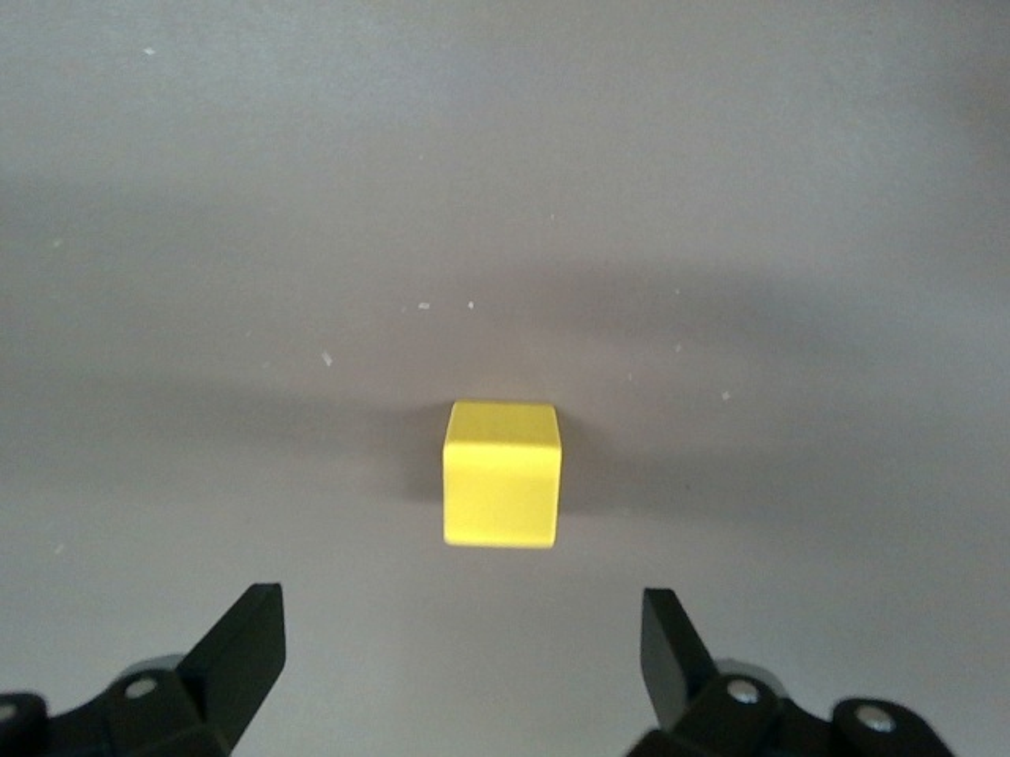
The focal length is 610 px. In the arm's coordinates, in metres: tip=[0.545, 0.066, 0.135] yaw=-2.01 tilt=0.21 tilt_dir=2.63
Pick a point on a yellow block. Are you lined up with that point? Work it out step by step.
Yellow block: at (502, 445)
Going straight down, the gripper lands at: (484, 444)
Gap right in the picture ~ 0.008 m
Gap up in the picture ~ 0.000 m
Picture right, in the arm's axes = (cos(yaw), sin(yaw)) = (cos(-2.01), sin(-2.01)) = (-0.425, -0.905)
Picture up, in the arm's axes = (-sin(yaw), cos(yaw)) = (0.905, -0.425)
Move = gap right * picture right + gap up * picture up = 0.008 * (-0.425, -0.905) + 0.000 * (0.905, -0.425) = (-0.003, -0.007) m
Target = tip + move = (0.545, 0.066) + (-0.003, -0.007) = (0.542, 0.059) m
Distance to move = sqrt((-0.003)**2 + (-0.007)**2) = 0.008 m
Lined up (within 0.02 m)? 0.008 < 0.02, so yes
